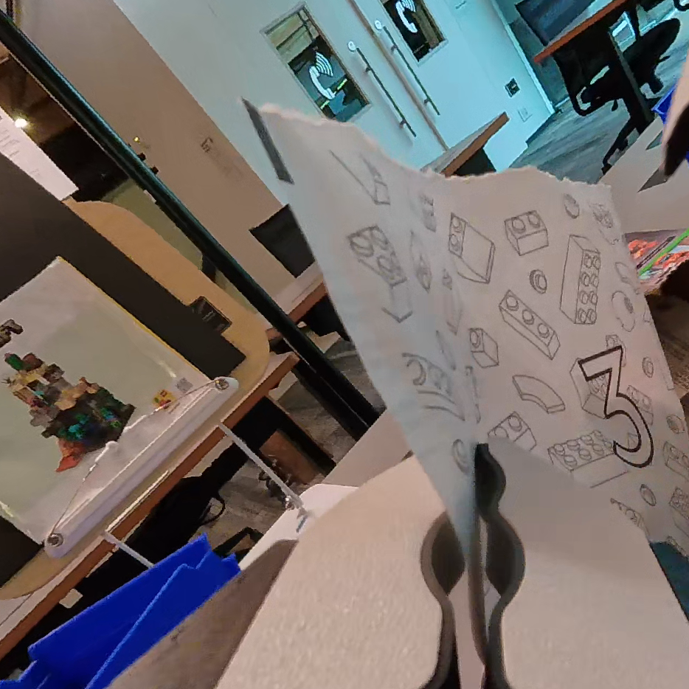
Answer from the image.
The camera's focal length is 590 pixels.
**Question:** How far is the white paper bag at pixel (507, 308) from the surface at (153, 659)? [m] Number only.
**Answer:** 0.113

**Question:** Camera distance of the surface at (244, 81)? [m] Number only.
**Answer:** 5.317

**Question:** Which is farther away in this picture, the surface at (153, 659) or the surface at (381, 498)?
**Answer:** surface at (381, 498)

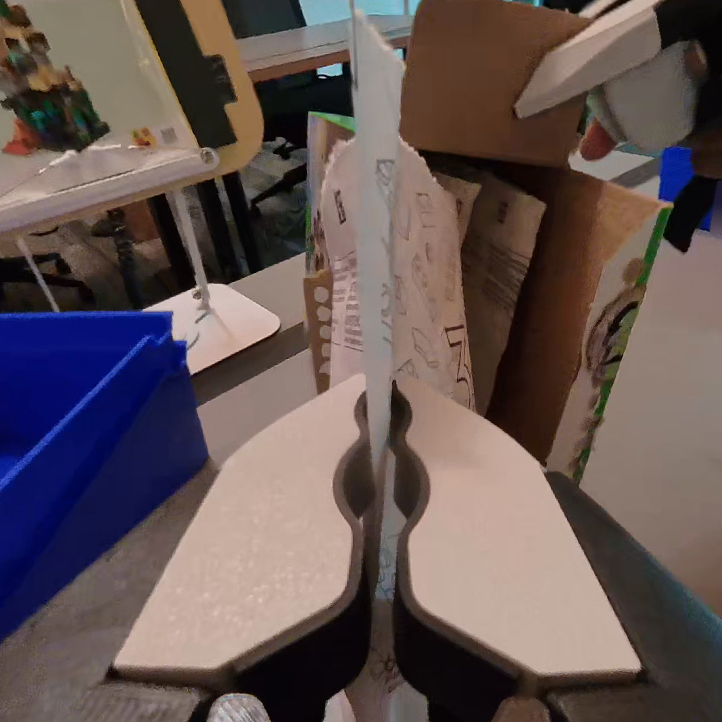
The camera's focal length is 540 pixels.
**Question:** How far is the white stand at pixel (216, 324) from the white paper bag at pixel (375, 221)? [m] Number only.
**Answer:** 0.535

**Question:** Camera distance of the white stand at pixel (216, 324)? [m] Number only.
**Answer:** 0.615

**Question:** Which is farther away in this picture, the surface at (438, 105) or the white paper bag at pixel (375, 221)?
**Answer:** surface at (438, 105)

